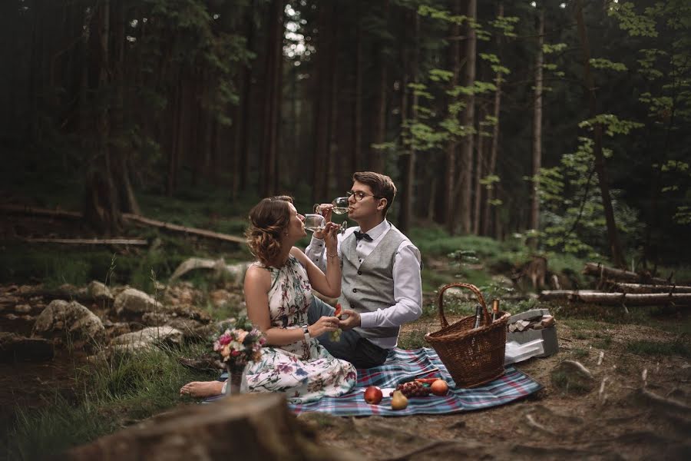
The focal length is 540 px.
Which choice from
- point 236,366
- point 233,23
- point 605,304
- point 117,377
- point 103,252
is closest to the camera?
point 236,366

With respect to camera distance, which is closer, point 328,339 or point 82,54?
point 328,339

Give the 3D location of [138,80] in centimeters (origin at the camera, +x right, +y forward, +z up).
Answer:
(-419, 1092, 304)

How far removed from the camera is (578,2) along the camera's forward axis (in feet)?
27.2

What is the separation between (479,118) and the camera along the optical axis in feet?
68.0

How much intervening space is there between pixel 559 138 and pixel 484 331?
17.2 metres

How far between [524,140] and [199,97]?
50.6 feet

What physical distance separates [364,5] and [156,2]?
29.8 feet

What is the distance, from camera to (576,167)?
402 inches

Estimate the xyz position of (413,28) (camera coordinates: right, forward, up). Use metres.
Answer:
(2.04, 16.16, 6.04)

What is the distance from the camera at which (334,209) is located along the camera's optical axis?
487cm

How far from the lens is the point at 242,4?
13.5m

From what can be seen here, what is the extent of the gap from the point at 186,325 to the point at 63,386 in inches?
64.7

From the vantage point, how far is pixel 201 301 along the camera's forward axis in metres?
9.48

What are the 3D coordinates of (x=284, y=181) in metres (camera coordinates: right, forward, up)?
(-2.92, 25.77, 2.33)

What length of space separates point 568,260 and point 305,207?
9.83 m

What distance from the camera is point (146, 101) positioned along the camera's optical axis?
35.3ft

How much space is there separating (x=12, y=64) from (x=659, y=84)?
21.1 meters

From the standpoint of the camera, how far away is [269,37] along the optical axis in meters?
17.7

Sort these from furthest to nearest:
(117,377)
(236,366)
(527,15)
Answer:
(527,15) > (117,377) > (236,366)

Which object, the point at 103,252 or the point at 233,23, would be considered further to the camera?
the point at 233,23

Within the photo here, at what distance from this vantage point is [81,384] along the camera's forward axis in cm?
552

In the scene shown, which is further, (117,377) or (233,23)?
(233,23)
